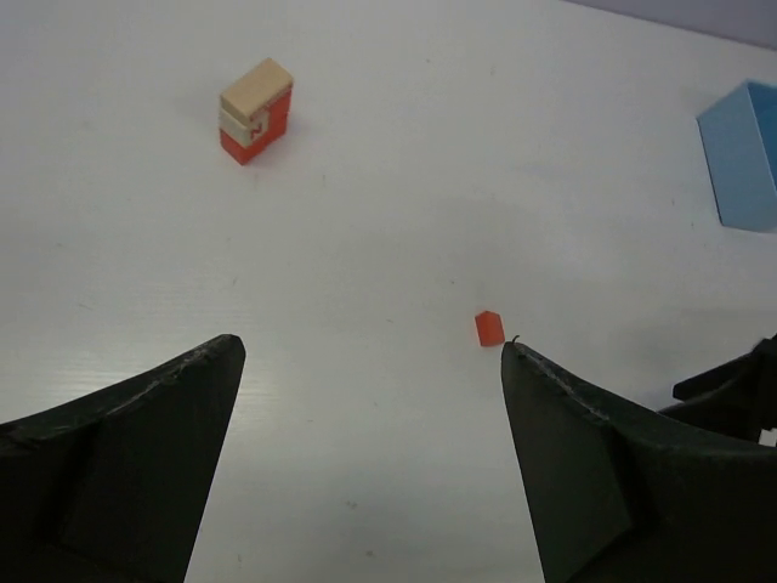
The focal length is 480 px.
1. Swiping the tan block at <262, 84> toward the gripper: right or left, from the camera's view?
right
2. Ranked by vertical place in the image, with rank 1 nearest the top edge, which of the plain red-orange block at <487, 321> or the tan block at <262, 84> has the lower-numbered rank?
the tan block
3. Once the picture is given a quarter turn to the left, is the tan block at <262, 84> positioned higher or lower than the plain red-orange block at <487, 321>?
lower
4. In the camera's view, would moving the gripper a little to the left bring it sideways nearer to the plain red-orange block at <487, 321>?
no
